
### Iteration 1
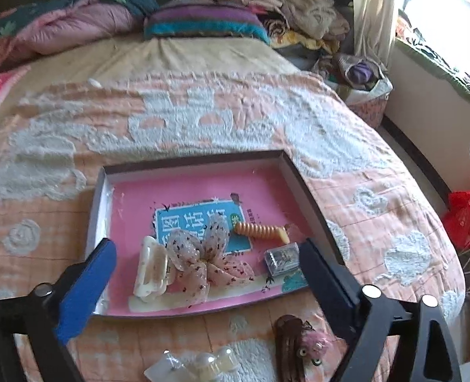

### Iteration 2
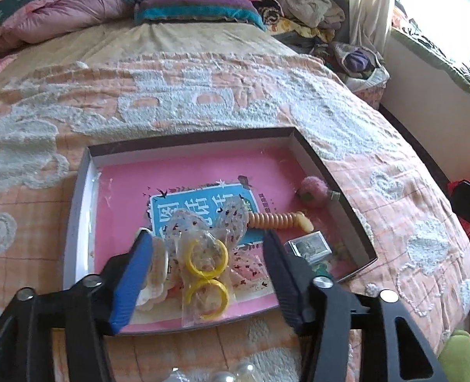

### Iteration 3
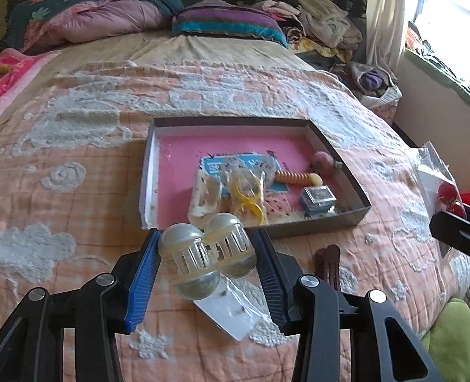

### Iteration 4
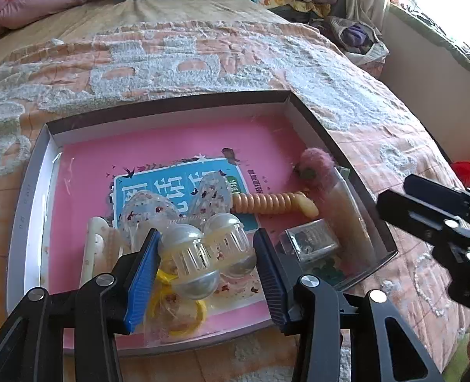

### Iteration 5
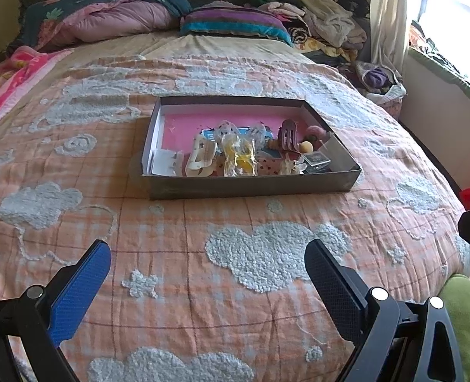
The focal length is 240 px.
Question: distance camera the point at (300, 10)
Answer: 54 in

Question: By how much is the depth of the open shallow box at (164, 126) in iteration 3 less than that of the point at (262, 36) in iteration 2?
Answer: 17 in

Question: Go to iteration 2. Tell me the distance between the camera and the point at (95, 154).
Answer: 11 in

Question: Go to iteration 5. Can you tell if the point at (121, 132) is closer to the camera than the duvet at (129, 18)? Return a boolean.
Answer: True

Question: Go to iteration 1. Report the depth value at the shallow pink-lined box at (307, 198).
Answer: 14 in

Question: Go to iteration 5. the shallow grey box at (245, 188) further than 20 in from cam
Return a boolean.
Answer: False

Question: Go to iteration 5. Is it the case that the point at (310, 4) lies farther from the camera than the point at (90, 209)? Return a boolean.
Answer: True

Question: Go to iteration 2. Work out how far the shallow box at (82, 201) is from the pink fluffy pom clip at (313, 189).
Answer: 11 in

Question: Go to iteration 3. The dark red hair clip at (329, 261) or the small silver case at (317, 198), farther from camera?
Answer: The small silver case

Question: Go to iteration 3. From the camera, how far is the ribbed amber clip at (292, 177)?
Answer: 14 in

